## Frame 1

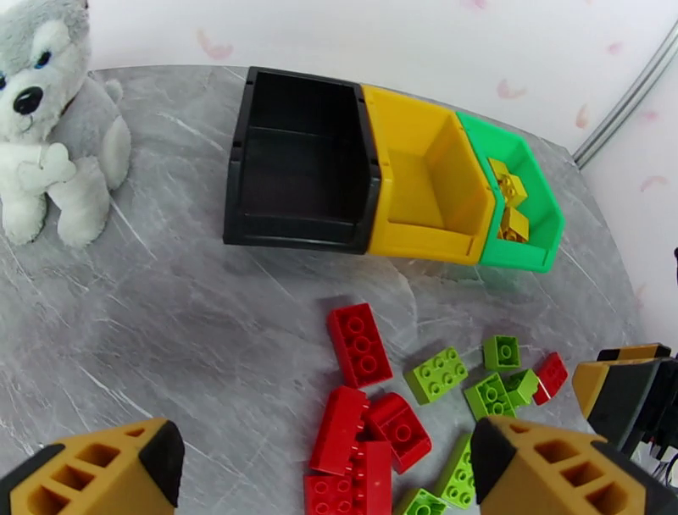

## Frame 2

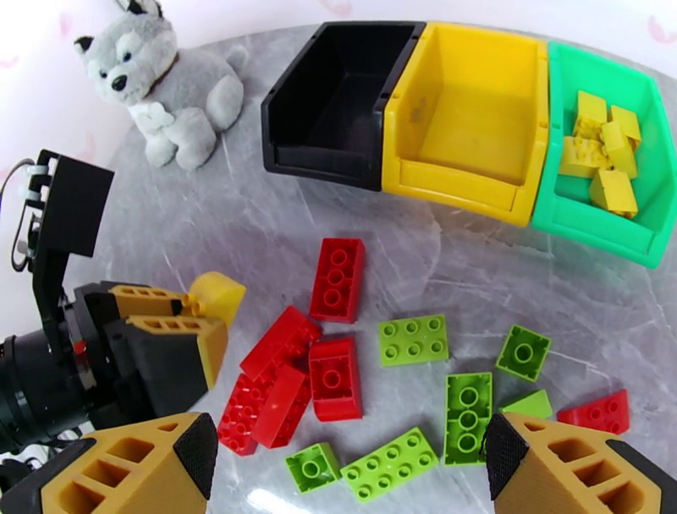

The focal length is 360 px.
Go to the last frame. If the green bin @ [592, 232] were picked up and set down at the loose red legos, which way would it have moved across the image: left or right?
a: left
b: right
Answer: a: left
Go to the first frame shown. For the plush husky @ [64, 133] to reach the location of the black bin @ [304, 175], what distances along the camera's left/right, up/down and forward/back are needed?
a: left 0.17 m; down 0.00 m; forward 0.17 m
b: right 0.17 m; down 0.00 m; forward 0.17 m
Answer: b: right 0.17 m; down 0.00 m; forward 0.17 m
